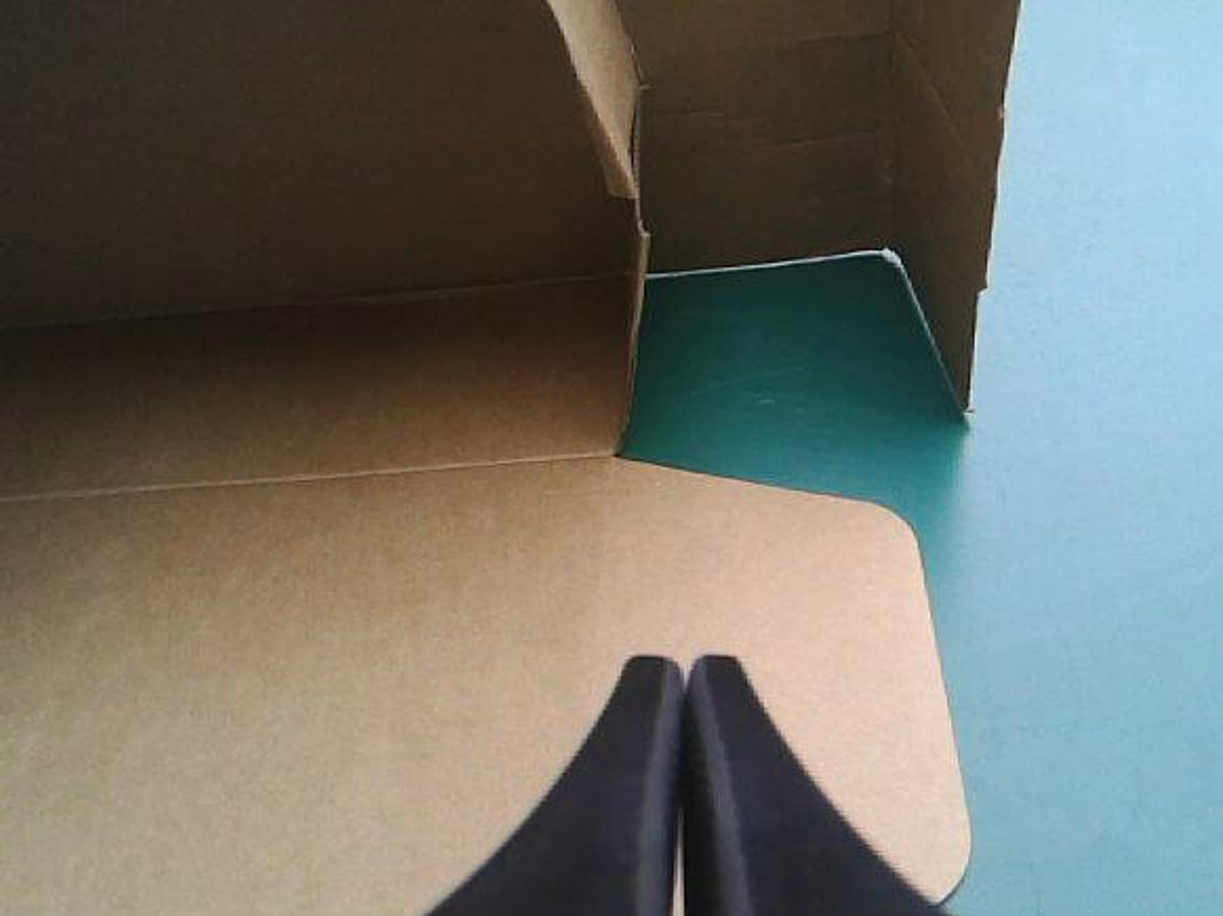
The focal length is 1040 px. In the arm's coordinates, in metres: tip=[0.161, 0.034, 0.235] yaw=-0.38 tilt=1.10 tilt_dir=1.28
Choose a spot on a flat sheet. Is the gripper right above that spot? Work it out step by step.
Flat sheet: pixel (318, 592)
Spot straight below the gripper: below the picture
Error right in the picture ≈ -0.139 m
Error up in the picture ≈ 0.132 m
Picture right, in the arm's axes = (cos(yaw), sin(yaw)) = (cos(-0.38), sin(-0.38)) = (0.929, -0.371)
Picture up, in the arm's axes = (-sin(yaw), cos(yaw)) = (0.371, 0.929)
Move = error right × picture right + error up × picture up = -0.139 × (0.929, -0.371) + 0.132 × (0.371, 0.929) = (-0.080, 0.174) m
Goal = tip + move = (0.161, 0.034) + (-0.080, 0.174) = (0.081, 0.208) m
Length of the move = √((-0.080)² + 0.174²) = 0.192 m
Lined up (within 0.02 m)? 0.192 ≥ 0.02, so no
